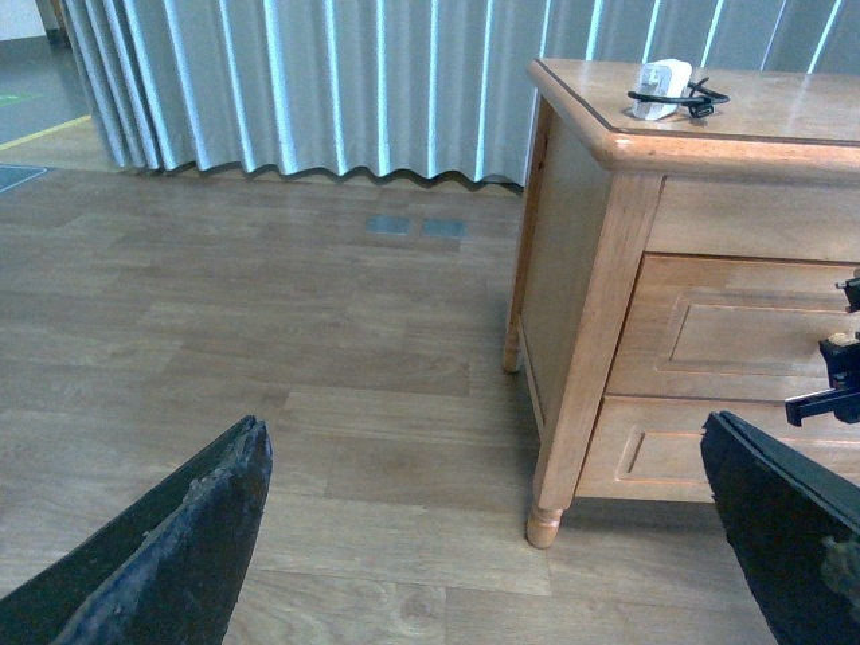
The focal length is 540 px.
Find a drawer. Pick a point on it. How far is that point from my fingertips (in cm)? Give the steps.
Where the fingertips would meet: at (484, 427), depth ≈ 10.2 cm
Drawer: at (730, 329), depth ≈ 46.8 cm
Forward = object depth − fingertip depth = 46.8 − 10.2 = 36.6 cm
Right of the fingertips ≈ 25.4 cm
Down from the fingertips ≈ -1.9 cm
Total distance = √(forward² + right² + down²) = √(36.6² + 25.4² + (-1.9)²) = 44.6 cm
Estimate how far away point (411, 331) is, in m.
1.083
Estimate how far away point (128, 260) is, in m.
1.290
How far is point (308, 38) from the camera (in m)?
1.606
